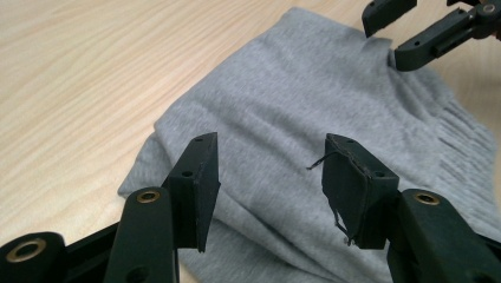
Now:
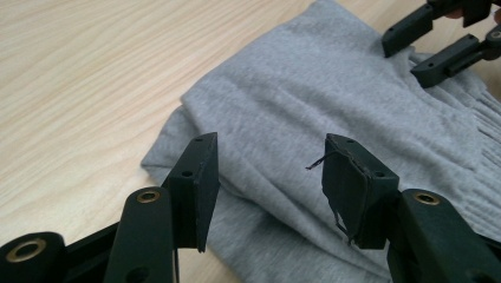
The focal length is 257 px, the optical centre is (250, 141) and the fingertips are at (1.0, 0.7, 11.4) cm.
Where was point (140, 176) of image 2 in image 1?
[118, 202]
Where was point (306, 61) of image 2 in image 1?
[276, 79]
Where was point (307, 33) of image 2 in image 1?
[278, 45]
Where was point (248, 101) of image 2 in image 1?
[218, 125]
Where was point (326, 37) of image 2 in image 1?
[297, 47]
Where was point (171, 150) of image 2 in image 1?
[147, 177]
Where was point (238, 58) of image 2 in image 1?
[207, 80]
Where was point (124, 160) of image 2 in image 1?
[103, 187]
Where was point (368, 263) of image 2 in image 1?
[335, 277]
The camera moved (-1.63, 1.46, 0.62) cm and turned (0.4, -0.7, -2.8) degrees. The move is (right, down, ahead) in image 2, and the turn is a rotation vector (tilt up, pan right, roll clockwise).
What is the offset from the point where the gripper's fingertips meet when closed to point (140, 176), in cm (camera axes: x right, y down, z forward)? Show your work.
Same point in image 1: (118, 202)
Lens distortion: small
With the camera's turn undone = (118, 202) rotated by (-0.4, 0.7, 2.8) degrees = (119, 197)
Shift in x = 119 − 140 = -21 px
Pixels from centre = 119 − 250 = -131 px
Depth = (focal length × move right − pixels from centre × move ahead) ÷ shift = (257 × (-1.63) − (-131) × 0.62) ÷ (-21) = (-418.91 − (-81.22)) ÷ (-21) = -337.69 ÷ (-21) = 16.1 cm
Right of the camera = (x − centre x) × depth ÷ focal length = (140 − 250) × 16.1 ÷ 257 = -6.9 cm
Down from the camera = (y − centre y) × depth ÷ focal length = (176 − 141) × 16.1 ÷ 257 = 2.2 cm
Offset = (right, down, depth) − fingertips = (-6.9, 2.2, 16.1) − (1.0, 0.7, 11.4) = (-7.9, 1.5, 4.7) cm
Between the fingers? no
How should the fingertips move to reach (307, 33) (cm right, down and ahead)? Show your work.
Same point in image 1: (278, 45)
Lens distortion: small
With the camera's turn undone = (278, 45) rotated by (-0.4, 0.7, 2.8) degrees = (286, 48)
Shift in x = 286 − 307 = -21 px
Pixels from centre = 286 − 250 = 36 px
Depth = (focal length × move right − pixels from centre × move ahead) ÷ shift = (257 × (-1.63) − 36 × 0.62) ÷ (-21) = (-418.91 − 22.32) ÷ (-21) = -441.23 ÷ (-21) = 21.0 cm
Right of the camera = (x − centre x) × depth ÷ focal length = (307 − 250) × 21.0 ÷ 257 = 4.7 cm
Down from the camera = (y − centre y) × depth ÷ focal length = (33 − 141) × 21.0 ÷ 257 = -8.8 cm
Offset = (right, down, depth) − fingertips = (4.7, -8.8, 21.0) − (1.0, 0.7, 11.4) = (3.7, -9.5, 9.6) cm
Between the fingers? no
